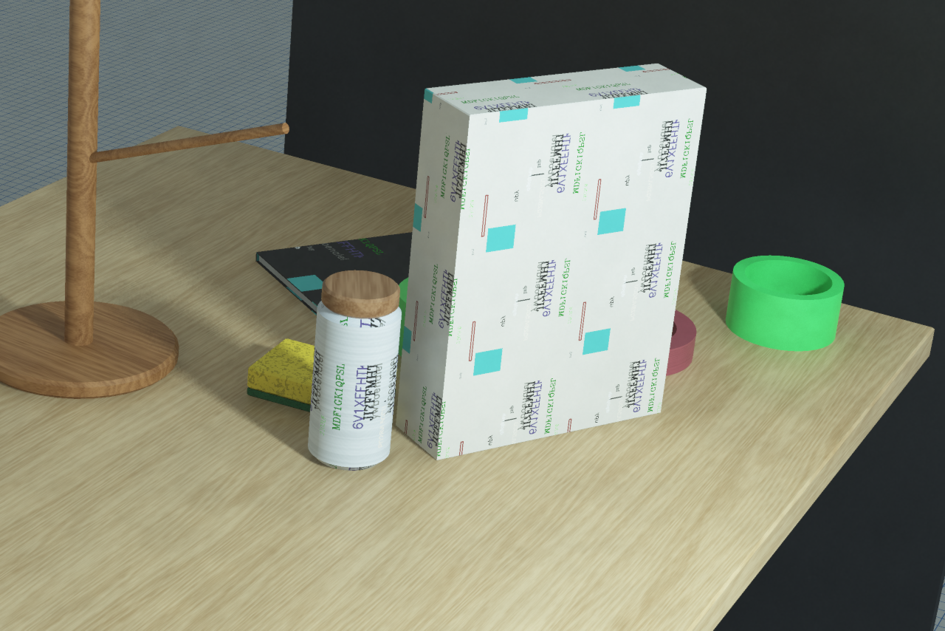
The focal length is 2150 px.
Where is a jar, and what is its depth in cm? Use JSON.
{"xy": [354, 369], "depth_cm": 153.5}
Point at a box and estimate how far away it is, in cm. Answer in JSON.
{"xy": [545, 254], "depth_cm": 157.8}
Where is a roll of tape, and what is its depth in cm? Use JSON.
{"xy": [784, 303], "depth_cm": 182.5}
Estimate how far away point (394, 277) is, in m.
1.885
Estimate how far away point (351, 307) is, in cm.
151.8
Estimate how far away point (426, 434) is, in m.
1.608
